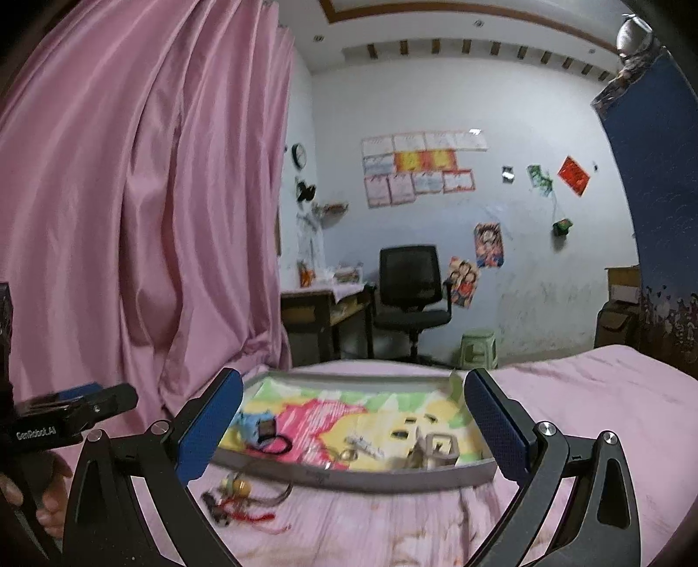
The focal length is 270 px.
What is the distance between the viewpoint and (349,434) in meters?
0.318

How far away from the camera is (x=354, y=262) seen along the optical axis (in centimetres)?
223.6

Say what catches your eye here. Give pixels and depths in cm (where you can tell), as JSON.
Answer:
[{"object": "light blue watch", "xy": [258, 430], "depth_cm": 26.8}, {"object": "shallow grey tray", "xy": [393, 478], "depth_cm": 20.3}, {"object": "hoop", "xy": [238, 484]}, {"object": "silver buckle", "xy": [439, 447]}, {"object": "green stool", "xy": [478, 347], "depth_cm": 177.6}, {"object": "red cord", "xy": [249, 517]}]

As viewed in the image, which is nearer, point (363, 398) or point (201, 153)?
point (363, 398)

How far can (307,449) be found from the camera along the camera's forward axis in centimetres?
28.3

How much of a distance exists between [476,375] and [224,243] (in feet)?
3.056

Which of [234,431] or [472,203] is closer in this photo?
[234,431]

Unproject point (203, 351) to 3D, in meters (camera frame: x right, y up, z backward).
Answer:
(-0.460, -0.179, -0.725)

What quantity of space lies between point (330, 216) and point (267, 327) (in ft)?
4.883

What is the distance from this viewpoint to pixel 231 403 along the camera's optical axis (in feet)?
0.312

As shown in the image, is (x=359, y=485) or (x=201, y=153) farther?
(x=201, y=153)

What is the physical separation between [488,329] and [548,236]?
98.9cm

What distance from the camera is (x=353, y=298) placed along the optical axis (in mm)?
1611

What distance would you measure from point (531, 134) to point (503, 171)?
601 millimetres

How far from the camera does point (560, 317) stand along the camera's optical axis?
182.0 cm

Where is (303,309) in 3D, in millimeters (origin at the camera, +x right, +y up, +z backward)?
(-202, -67, -1117)

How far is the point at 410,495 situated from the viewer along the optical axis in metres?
0.198

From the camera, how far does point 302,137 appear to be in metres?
1.979
